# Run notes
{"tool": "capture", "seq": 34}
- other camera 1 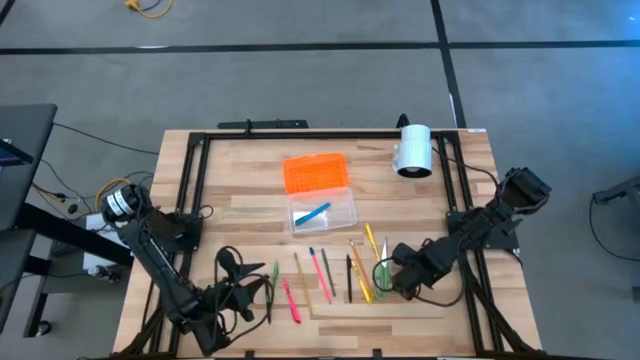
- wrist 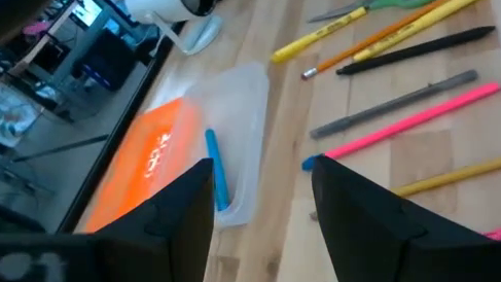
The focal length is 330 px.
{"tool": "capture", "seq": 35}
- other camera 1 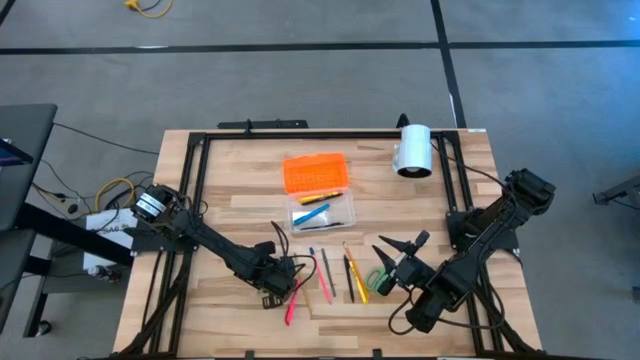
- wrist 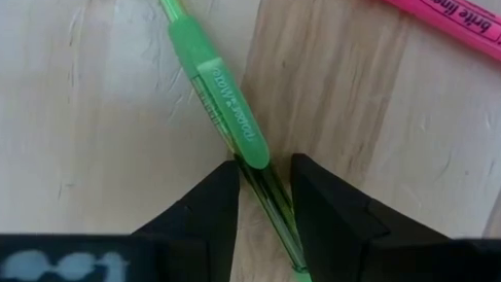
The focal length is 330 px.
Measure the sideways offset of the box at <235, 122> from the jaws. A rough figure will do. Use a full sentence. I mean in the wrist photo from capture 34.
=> Measured sideways from the fingers, the position of the box at <235, 122> is 14 millimetres left.
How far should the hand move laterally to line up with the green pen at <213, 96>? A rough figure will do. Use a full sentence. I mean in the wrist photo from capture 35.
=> Compared with the fingertips, the green pen at <213, 96> sits off to the side by 16 millimetres left.
